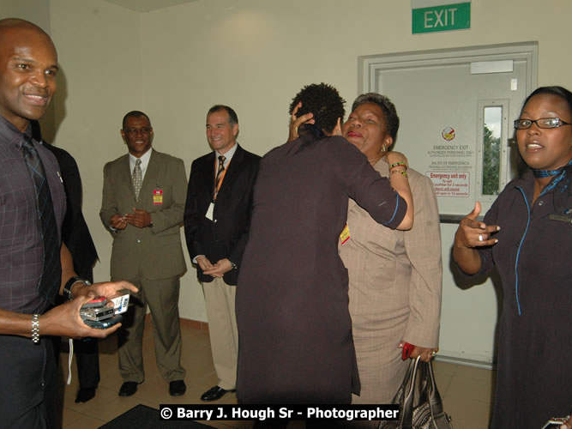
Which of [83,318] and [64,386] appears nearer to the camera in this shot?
[83,318]

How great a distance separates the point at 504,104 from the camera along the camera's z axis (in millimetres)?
3705

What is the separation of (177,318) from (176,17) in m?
3.26

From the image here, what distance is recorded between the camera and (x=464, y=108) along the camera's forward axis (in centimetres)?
386

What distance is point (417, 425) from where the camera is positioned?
188cm

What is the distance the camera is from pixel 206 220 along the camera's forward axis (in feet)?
11.5

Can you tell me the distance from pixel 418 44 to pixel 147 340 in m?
3.90

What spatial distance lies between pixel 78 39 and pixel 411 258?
4.07 m

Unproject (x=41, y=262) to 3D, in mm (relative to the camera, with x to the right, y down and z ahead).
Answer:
(-799, 156, 1496)

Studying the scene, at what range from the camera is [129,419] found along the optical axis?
3.21 m

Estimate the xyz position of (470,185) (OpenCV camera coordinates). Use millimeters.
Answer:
(1626, -253, 3907)

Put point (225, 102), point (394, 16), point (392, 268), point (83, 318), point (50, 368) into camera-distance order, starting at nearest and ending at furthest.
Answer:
point (83, 318)
point (50, 368)
point (392, 268)
point (394, 16)
point (225, 102)

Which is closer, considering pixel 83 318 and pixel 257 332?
pixel 83 318

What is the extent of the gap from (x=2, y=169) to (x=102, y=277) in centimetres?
358

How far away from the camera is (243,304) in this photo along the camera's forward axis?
1710 millimetres

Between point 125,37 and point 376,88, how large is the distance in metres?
2.86

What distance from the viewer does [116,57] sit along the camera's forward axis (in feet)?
16.1

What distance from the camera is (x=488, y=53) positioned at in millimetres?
3650

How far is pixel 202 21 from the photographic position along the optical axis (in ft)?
15.9

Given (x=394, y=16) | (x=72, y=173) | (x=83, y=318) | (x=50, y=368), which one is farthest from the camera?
(x=394, y=16)

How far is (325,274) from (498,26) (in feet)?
9.83

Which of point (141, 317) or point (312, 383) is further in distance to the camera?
point (141, 317)

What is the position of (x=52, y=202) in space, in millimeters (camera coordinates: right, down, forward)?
(-822, -44, 1610)
